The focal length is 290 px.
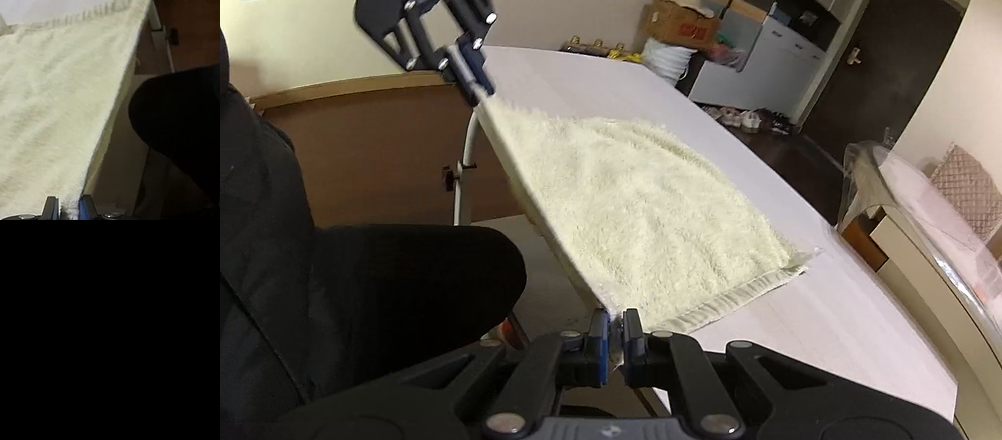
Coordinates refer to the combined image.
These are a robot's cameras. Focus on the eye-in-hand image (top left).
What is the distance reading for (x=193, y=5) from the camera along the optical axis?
1.310 m

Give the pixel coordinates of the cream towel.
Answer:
[27,105]

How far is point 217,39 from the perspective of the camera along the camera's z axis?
112.7 cm

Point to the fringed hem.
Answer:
(85,18)

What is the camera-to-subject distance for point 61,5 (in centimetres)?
38.4

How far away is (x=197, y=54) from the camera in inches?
43.47

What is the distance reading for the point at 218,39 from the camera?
112.6 centimetres

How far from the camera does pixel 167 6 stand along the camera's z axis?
4.441ft
